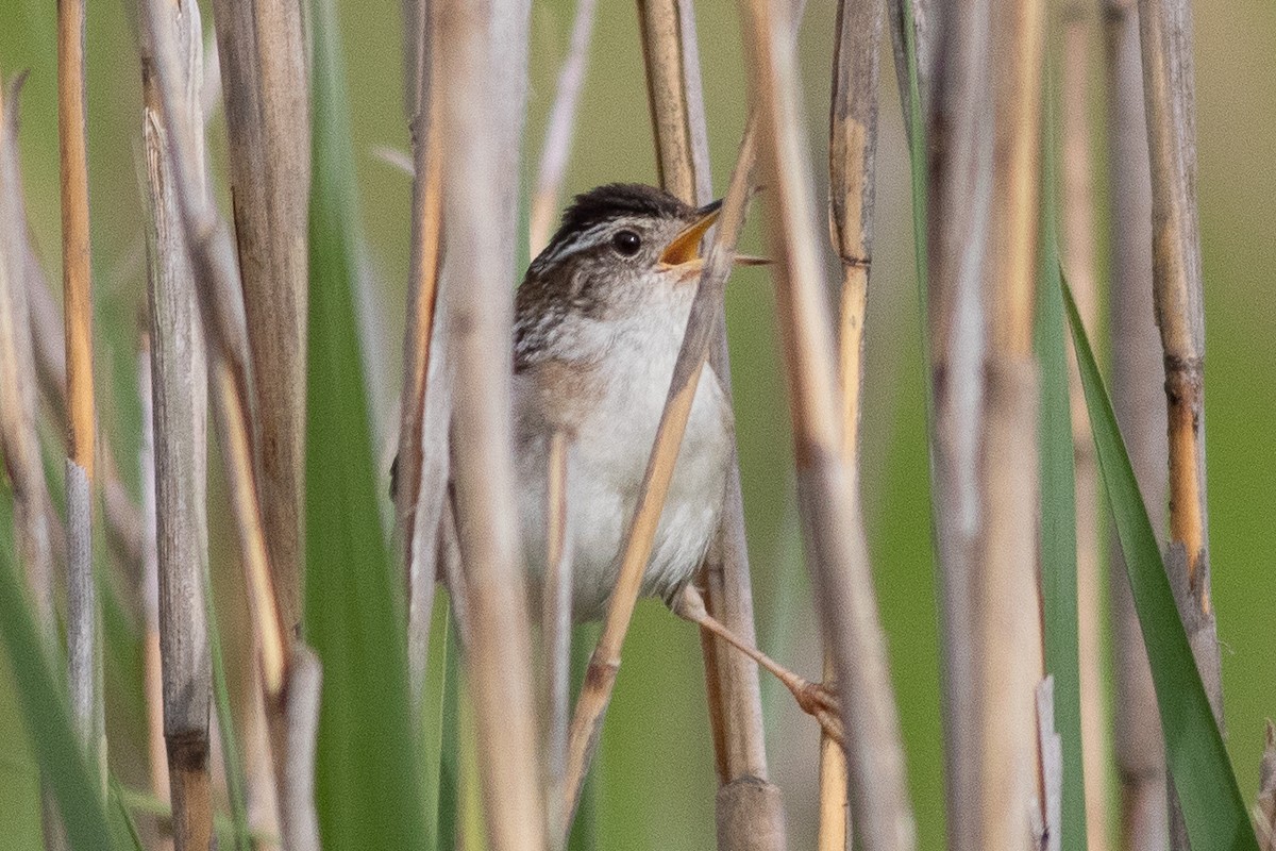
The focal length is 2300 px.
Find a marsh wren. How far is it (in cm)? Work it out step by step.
Position in the image: (617, 387)
Opposite edges: (601, 613), (613, 184)
Span in the image = sqrt((613 - 601)^2 + (613 - 184)^2) = 429 px
True span: about 7.7 cm
Depth = focal length * true span / span in the image = 2300 * 7.7 / 429 = 41.3 cm
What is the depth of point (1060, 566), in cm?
29.9
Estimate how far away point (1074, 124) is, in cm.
38.2
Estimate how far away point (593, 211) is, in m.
0.436
